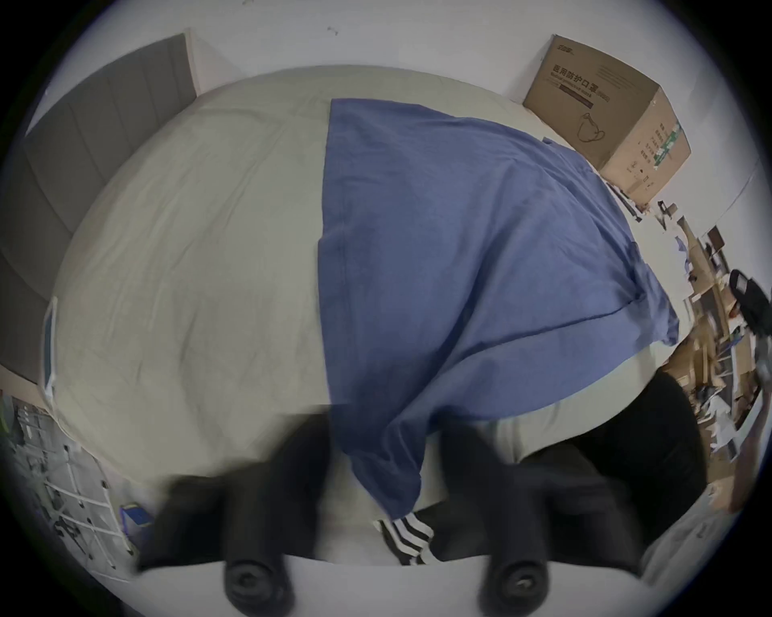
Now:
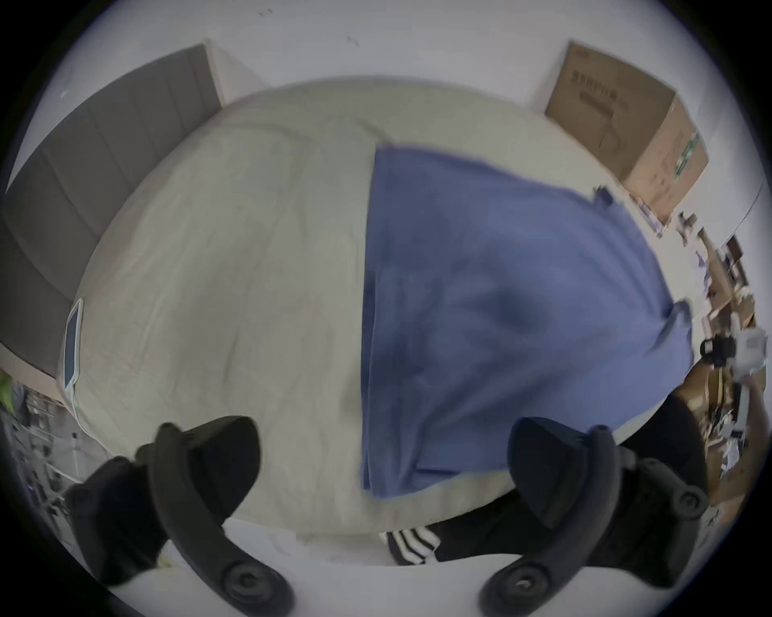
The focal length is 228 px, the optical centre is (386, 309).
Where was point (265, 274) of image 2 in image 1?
[224, 248]
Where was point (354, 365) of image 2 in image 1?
[313, 335]
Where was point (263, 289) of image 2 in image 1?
[222, 263]
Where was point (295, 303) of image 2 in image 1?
[253, 274]
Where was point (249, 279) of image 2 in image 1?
[208, 254]
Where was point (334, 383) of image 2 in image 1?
[292, 355]
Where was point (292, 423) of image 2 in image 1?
[250, 402]
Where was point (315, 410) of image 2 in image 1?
[273, 386]
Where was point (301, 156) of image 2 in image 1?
[267, 134]
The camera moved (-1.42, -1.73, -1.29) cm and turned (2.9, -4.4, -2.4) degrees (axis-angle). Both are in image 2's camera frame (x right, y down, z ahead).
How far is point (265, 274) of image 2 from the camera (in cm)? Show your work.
Match in image 1: (224, 248)
Lens distortion: too large to triangulate
Depth by eye ≈ 17.9 cm
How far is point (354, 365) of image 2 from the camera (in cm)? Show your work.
Match in image 1: (313, 335)
Lens distortion: small
With the camera's turn undone = (313, 335) rotated by (-2.9, 4.4, 2.4) degrees = (330, 343)
Disparity in x = 330 − 354 = -24 px
Pixels from centre = 330 − 386 = -56 px
Depth = (focal length × move right − pixels from centre × move ahead) ÷ disparity = (228 × (-1.42) − (-56) × (-1.29)) ÷ (-24) = (-323.76 − 72.24) ÷ (-24) = -396 ÷ (-24) = 16.5 cm
